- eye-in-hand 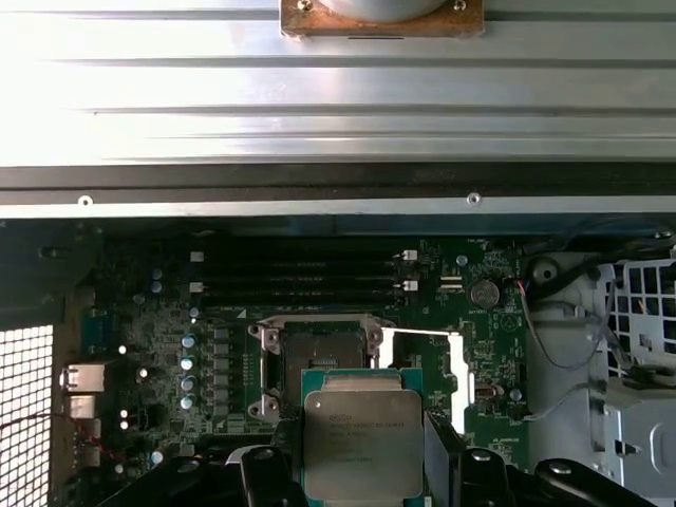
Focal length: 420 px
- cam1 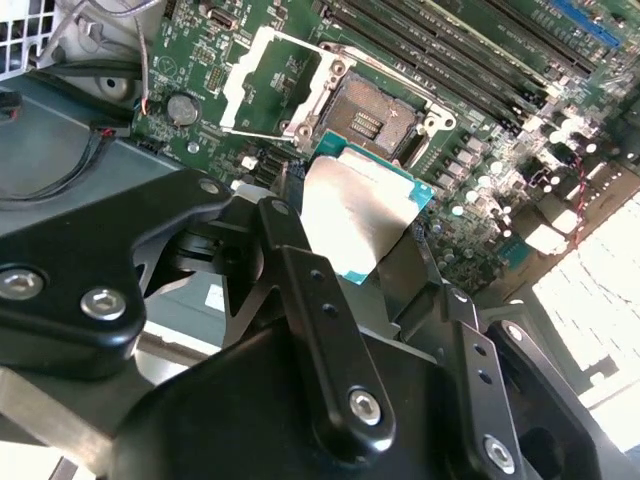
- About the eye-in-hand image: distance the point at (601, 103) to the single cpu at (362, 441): 32.9 cm
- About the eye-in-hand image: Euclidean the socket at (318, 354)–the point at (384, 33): 25.0 cm
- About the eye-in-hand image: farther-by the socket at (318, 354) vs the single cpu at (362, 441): 13.9 cm
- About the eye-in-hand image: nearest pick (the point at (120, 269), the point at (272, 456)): The point at (272, 456)
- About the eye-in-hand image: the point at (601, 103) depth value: 32.9 cm
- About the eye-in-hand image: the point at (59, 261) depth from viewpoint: 22.1 cm
